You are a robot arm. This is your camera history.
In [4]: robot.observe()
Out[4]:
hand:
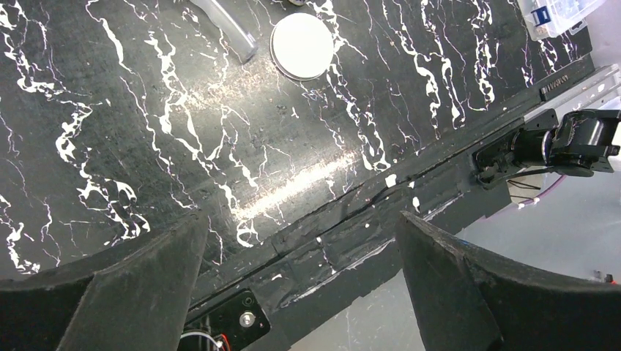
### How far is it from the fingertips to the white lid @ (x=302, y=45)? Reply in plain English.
Close to 31.9 cm.

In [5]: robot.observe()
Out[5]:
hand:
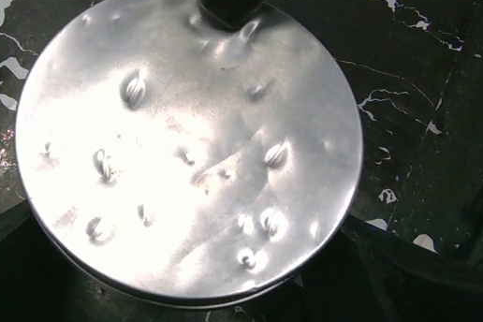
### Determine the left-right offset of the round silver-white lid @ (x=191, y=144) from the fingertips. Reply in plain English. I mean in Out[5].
About 0.3 cm right, I think.

